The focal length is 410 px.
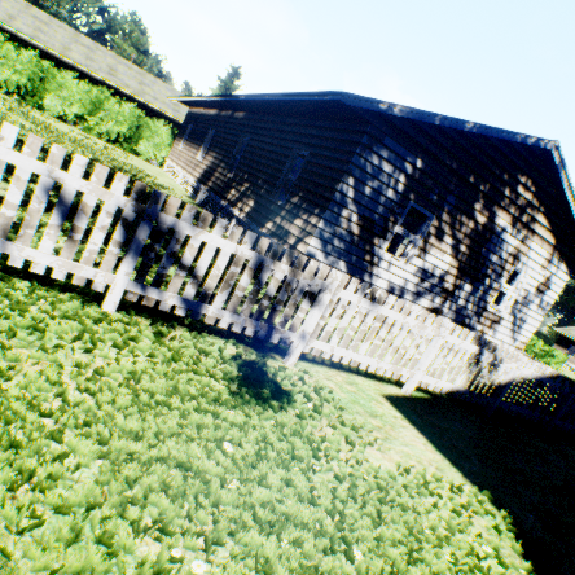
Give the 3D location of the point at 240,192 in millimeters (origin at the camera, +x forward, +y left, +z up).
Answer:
(14386, 1630, 3314)

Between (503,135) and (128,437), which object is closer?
(128,437)

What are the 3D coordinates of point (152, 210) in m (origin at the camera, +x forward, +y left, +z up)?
(4.22, 1.37, 0.78)

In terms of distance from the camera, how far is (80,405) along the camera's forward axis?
2911 millimetres

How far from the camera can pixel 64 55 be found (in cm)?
2548

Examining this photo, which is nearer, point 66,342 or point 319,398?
point 66,342

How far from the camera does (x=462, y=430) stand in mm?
6570

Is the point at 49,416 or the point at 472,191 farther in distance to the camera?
the point at 472,191

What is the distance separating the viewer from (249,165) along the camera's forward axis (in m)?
14.5

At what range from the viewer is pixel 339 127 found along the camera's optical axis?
33.5 feet

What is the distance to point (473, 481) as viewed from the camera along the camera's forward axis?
495 cm

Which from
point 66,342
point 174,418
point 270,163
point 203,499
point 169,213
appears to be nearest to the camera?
point 203,499

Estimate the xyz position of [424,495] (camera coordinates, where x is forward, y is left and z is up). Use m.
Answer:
(4.09, -1.35, -2.05)

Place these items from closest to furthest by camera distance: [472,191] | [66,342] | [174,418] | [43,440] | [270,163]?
1. [43,440]
2. [174,418]
3. [66,342]
4. [472,191]
5. [270,163]

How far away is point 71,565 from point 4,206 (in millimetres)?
3180

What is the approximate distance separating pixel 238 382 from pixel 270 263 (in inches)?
58.3

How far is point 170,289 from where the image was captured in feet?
15.4

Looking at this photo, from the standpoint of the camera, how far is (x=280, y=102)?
36.2 feet

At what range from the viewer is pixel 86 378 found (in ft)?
10.6

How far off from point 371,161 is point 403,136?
99 centimetres

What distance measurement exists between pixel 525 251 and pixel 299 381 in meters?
10.9

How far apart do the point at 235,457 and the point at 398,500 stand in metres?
1.67

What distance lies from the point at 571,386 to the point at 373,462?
7488 mm
